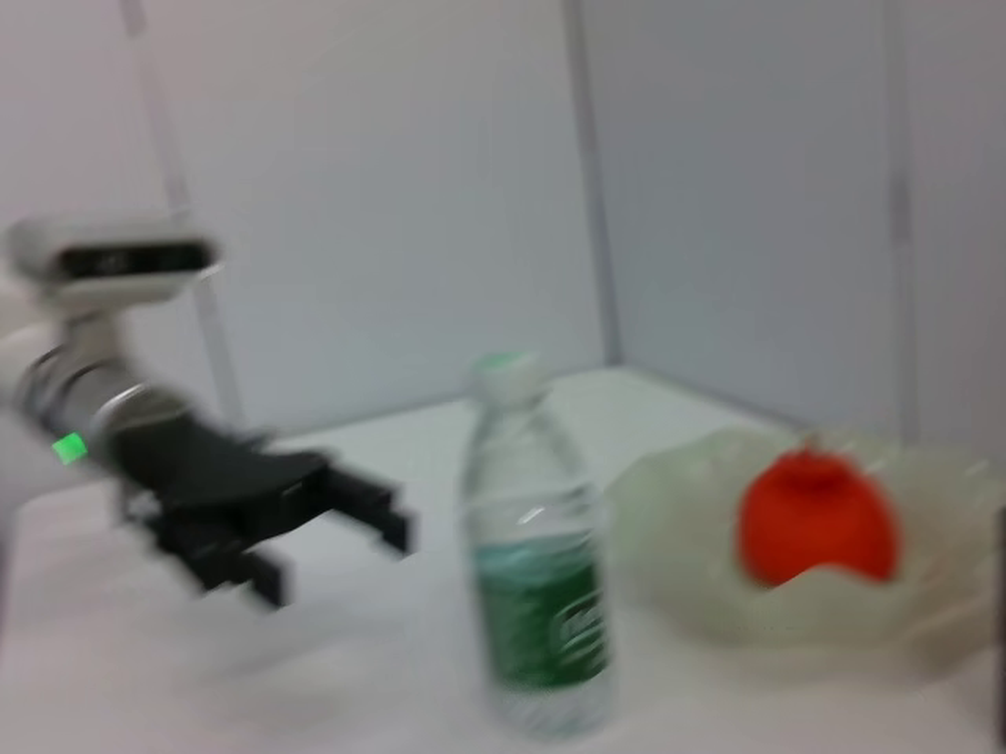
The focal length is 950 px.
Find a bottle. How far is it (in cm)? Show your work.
Position in the image: (535, 552)
Opposite edges: (467, 551), (597, 538)
Apparent size = sqrt((597 - 467)^2 + (551 - 538)^2) = 131 px
Real size ≈ 5.8 cm
Distance from the camera = focal length * real size / apparent size = 950 * 5.8 / 131 = 42.1 cm
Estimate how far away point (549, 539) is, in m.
0.408
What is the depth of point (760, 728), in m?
0.428
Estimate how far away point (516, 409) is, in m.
0.402
